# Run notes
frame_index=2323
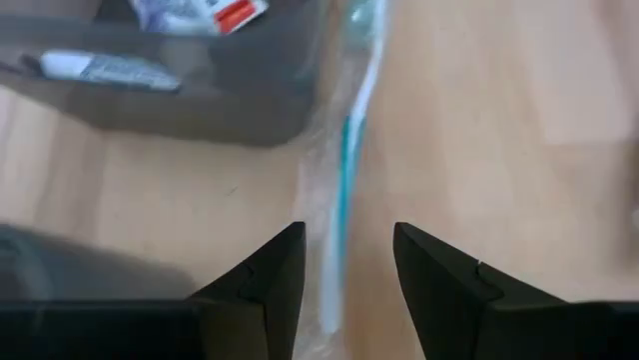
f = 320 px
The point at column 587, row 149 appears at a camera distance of 14cm.
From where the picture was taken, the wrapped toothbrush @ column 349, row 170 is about 14cm away.
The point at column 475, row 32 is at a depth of 16cm.
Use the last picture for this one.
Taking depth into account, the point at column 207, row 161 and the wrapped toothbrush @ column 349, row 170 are 6cm apart.
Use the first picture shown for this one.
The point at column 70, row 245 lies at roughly 13cm from the camera.
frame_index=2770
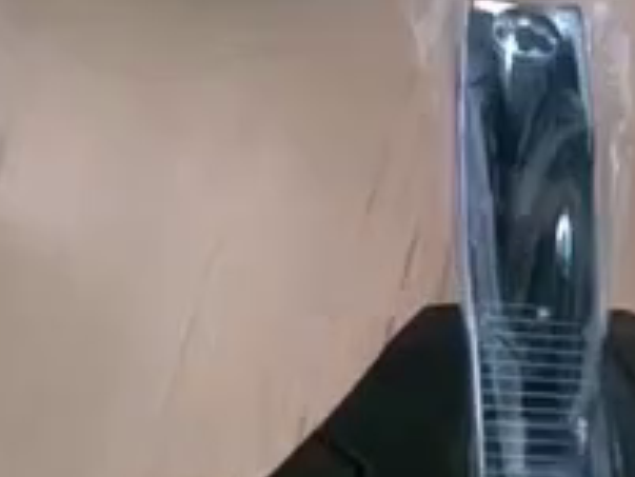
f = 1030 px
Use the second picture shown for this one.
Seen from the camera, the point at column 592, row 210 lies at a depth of 10cm.
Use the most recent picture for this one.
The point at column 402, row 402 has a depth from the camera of 8cm.
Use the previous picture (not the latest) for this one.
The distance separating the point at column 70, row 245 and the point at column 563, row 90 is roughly 23cm.
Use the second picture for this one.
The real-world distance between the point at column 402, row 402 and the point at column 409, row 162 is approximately 10cm.
